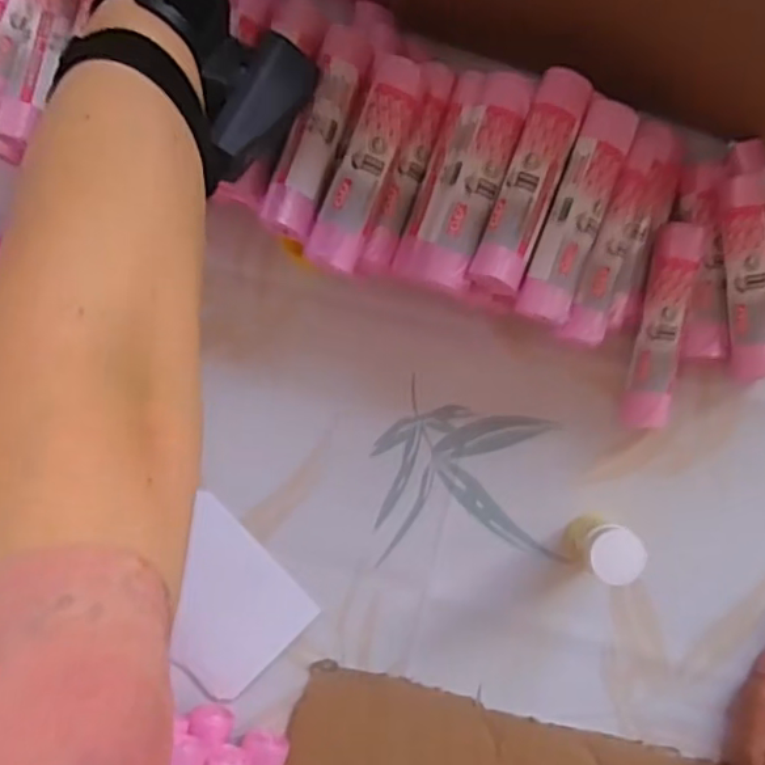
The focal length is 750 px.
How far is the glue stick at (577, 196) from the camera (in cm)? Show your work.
Endpoints: (617, 102), (536, 320)
Real span ~ 12.6 cm
Span in pixels = sqrt((617 - 536)**2 + (320 - 102)**2) = 233 px
Depth = focal length * real span / span in pixels = 750 * 12.6 / 233 = 40.6 cm
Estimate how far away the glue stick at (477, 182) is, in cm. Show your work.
Endpoints: (506, 70), (432, 287)
Real span ~ 12.5 cm
Span in pixels = sqrt((506 - 432)**2 + (287 - 70)**2) = 229 px
Depth = focal length * real span / span in pixels = 750 * 12.5 / 229 = 40.9 cm
